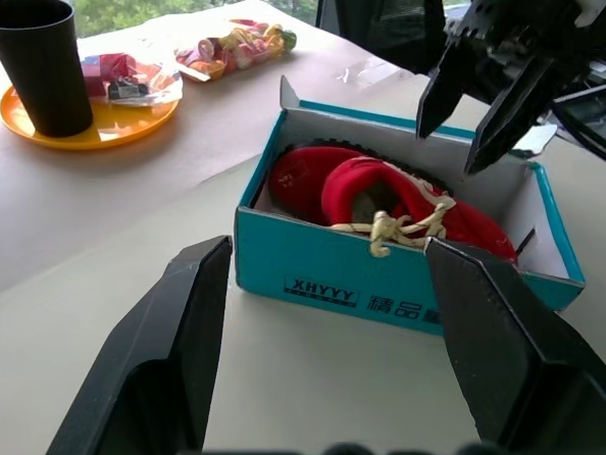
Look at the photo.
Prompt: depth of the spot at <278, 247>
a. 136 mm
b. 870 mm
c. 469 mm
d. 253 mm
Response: d

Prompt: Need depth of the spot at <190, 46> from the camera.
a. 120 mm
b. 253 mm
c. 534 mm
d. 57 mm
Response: c

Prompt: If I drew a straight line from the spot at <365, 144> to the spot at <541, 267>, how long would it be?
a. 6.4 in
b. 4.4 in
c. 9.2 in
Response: a

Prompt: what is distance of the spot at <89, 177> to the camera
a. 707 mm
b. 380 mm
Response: b

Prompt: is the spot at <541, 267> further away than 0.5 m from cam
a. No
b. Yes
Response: a

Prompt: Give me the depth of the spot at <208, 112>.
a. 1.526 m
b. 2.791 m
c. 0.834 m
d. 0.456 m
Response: d

